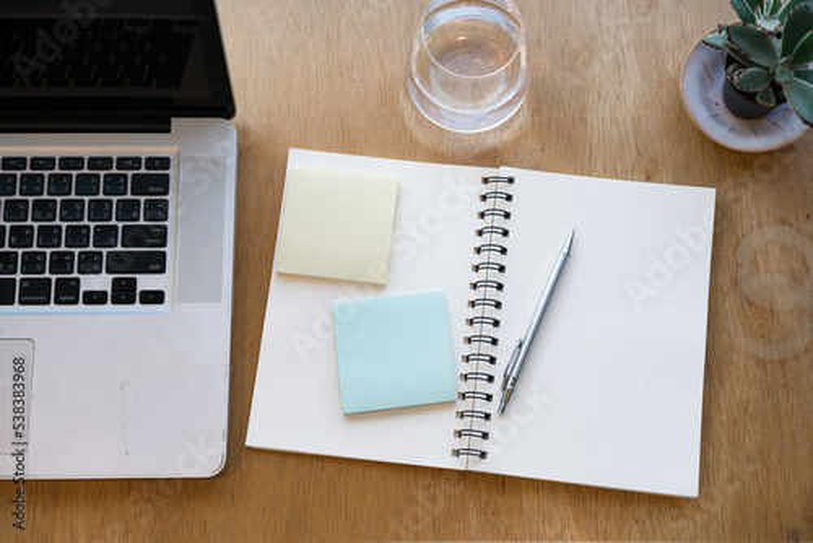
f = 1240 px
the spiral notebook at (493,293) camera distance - 848 millimetres
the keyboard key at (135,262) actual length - 40 millimetres
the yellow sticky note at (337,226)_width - 77 millimetres
